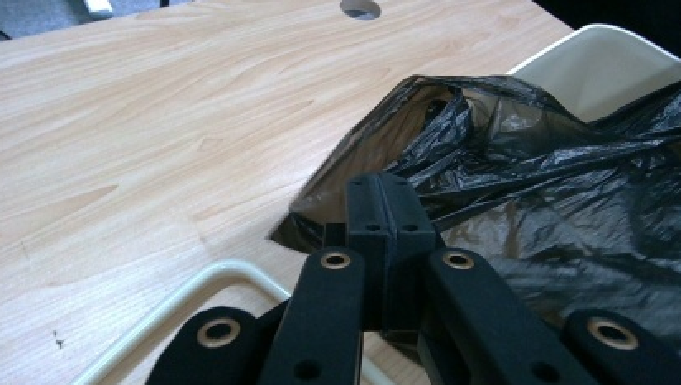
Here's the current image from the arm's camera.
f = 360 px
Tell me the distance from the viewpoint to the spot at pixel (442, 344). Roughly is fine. About 8 cm.
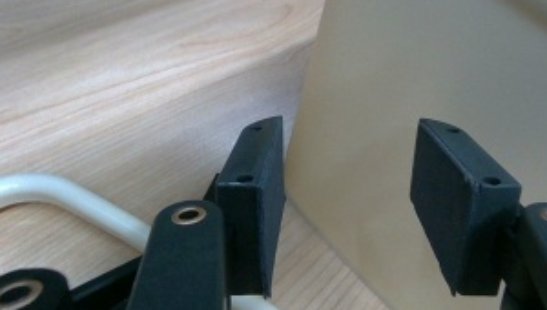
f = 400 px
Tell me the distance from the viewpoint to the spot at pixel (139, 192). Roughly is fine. About 19 cm.
